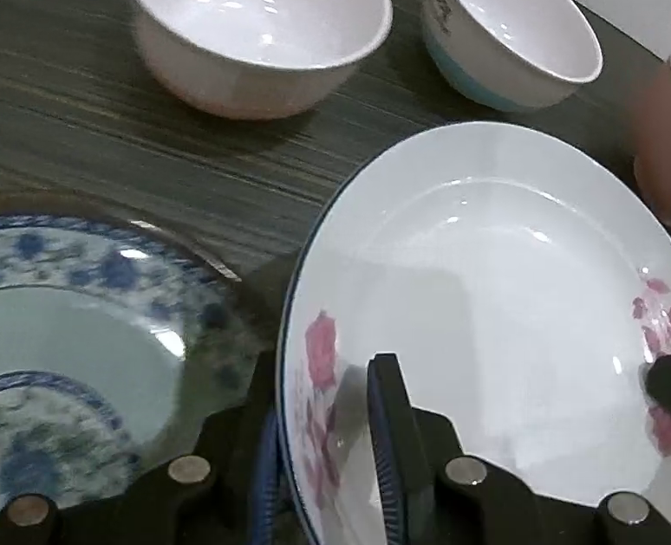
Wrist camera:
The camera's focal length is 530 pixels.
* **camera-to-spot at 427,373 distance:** 5.7 inches
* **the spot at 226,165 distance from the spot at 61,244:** 3.2 inches
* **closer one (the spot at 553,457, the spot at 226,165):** the spot at 553,457
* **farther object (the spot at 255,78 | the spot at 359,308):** the spot at 255,78
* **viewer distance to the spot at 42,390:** 6.2 inches
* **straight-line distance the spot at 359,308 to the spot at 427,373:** 1.1 inches
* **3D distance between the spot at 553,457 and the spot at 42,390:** 6.6 inches
